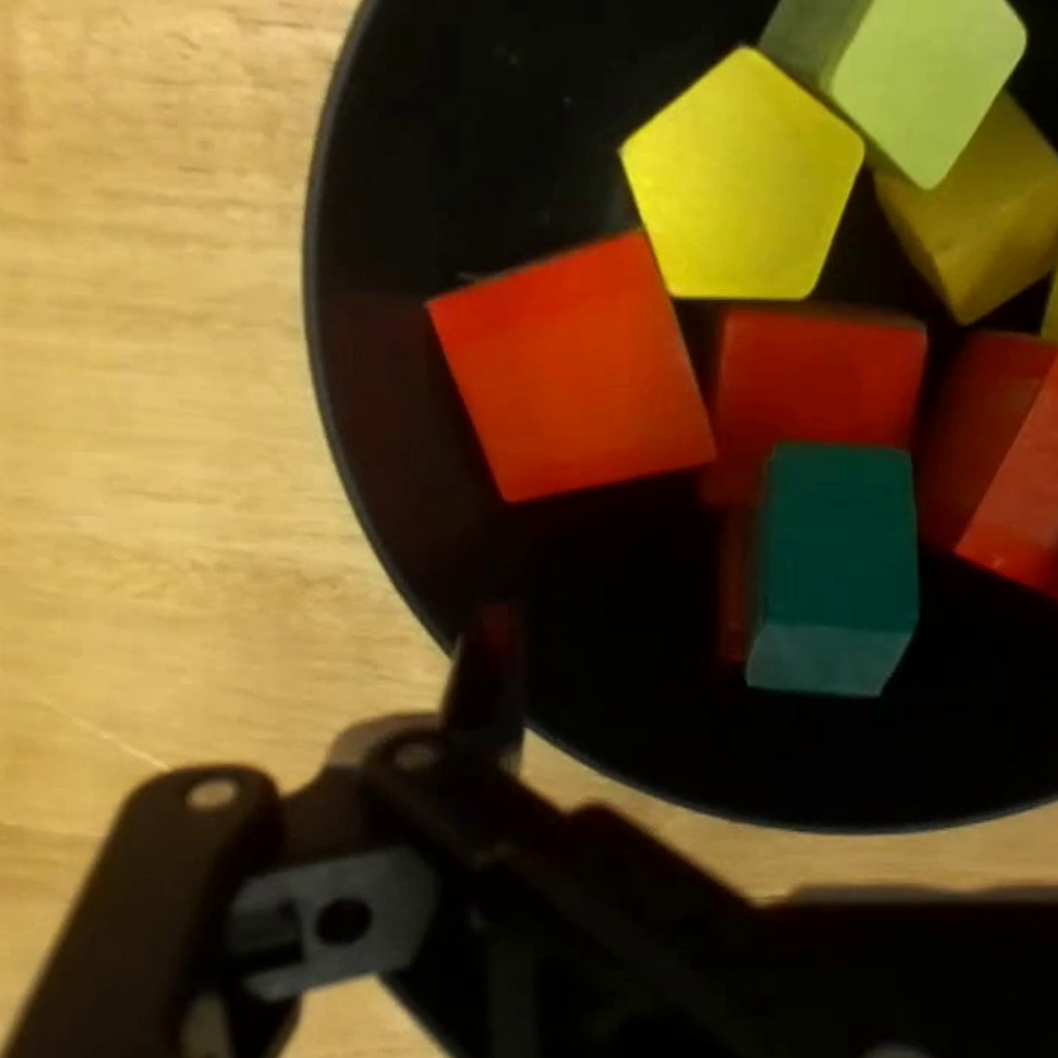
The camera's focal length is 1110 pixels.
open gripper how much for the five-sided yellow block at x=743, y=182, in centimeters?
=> 3.6 centimeters
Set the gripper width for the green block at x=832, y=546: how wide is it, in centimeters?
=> 2.5 centimeters
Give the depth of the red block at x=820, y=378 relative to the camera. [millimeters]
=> 197 millimeters
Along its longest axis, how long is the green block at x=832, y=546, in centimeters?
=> 4.2 centimeters
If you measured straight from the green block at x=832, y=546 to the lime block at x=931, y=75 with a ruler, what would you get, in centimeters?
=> 7.5 centimeters
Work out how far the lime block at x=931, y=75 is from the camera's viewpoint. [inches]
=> 6.8 inches
